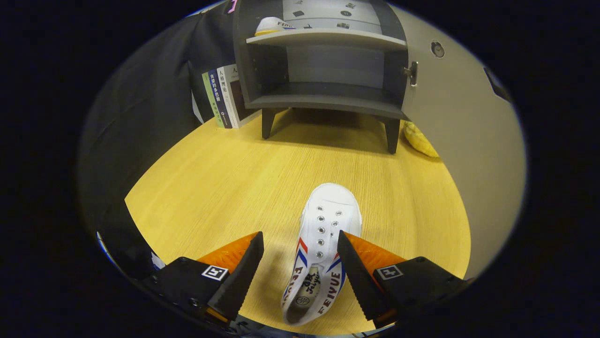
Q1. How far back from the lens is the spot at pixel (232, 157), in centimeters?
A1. 32.0

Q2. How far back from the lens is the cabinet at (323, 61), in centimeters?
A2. 36.0

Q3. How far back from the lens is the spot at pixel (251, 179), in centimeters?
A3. 27.1

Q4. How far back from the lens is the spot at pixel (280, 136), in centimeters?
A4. 36.1

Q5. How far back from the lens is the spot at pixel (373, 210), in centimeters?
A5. 21.4

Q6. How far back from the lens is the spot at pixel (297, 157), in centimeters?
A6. 30.3

